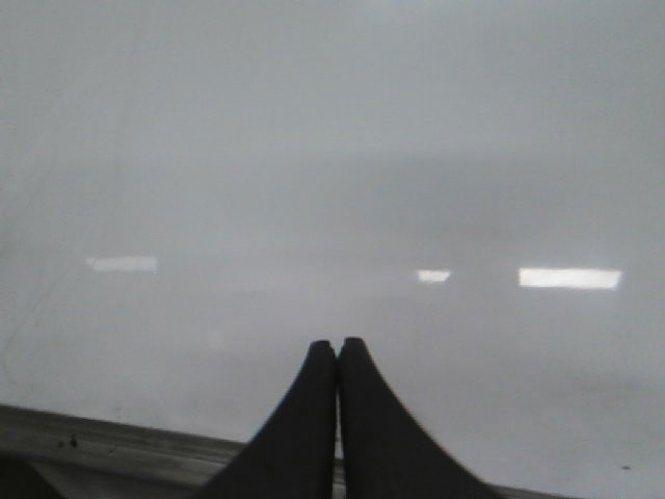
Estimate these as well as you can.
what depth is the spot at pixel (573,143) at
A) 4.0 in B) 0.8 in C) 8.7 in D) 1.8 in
C
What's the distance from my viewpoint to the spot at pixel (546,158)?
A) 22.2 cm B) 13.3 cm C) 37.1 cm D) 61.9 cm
A
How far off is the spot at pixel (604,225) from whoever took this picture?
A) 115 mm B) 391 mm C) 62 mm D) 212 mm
D
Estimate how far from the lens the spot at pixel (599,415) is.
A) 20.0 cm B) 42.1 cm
A
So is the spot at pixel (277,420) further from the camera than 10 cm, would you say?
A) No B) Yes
A
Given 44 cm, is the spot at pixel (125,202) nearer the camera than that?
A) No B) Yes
B
